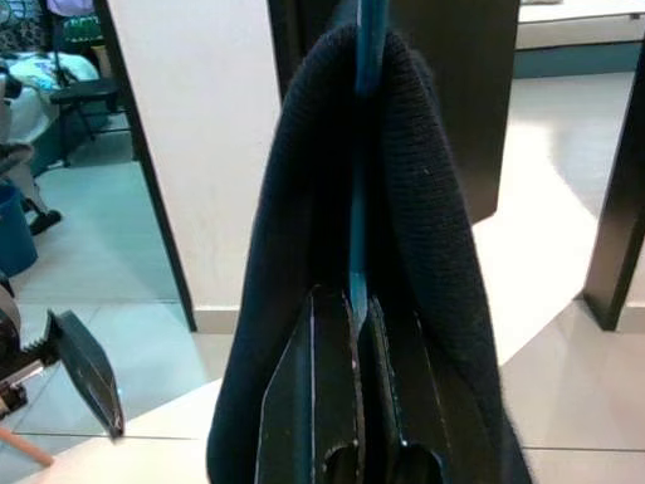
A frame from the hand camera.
**Question:** please estimate depth for the cloth at pixel 436,200
Give it in inches. A rough figure will do.
**Answer:** 3

**Question:** Report the depth value at the point at 463,396. Give it in inches. A rough figure will do.
**Answer:** 3

**Question:** So how far is the point at 146,126 from the point at 483,335? Give it in inches. A rough figure will do.
**Answer:** 42

**Question:** Where along the depth axis is the point at 146,126, counting from the camera? Give it in inches. A rough figure will do.
**Answer:** 41

**Question:** The point at 483,335 or the point at 161,107: which one is farther away from the camera?
**Answer:** point at 161,107

**Question:** The point at 480,321 — depth? Give it in inches. A rough figure will do.
**Answer:** 3

